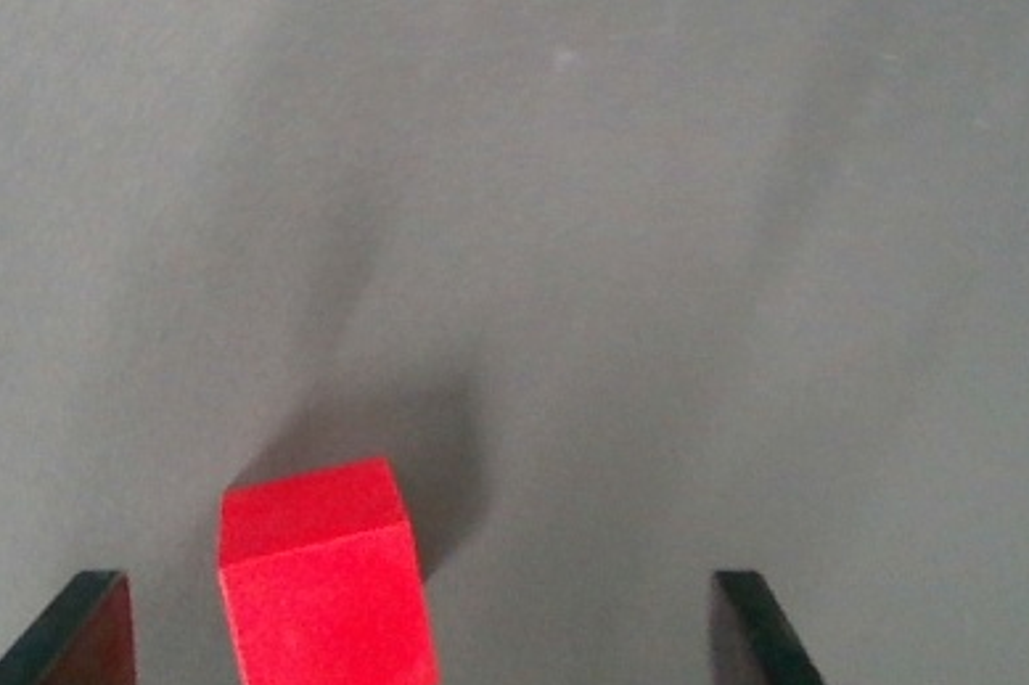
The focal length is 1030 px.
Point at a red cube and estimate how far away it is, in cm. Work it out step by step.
Location: (324, 593)
Endpoints: (226, 618), (422, 573)
Size in pixels = sqrt((422 - 226)^2 + (618 - 573)^2) = 201 px
Physical size ≈ 3.3 cm
Distance from the camera = focal length * physical size / size in pixels = 1030 * 3.3 / 201 = 16.9 cm
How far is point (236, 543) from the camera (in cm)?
17.9
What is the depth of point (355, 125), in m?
0.20
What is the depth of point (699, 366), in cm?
22.9
